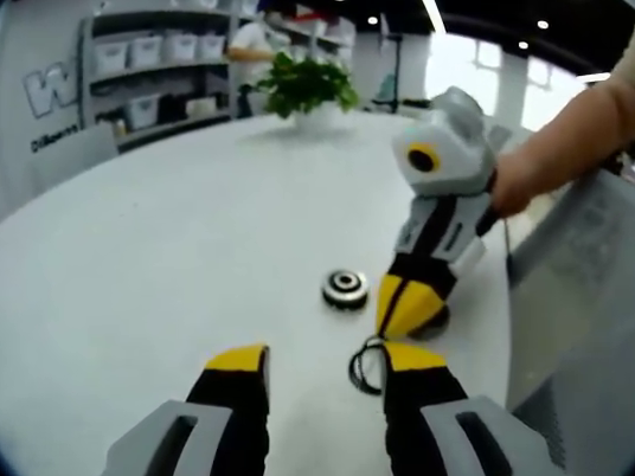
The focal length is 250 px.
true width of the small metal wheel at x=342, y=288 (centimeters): 4
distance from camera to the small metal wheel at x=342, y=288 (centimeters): 22
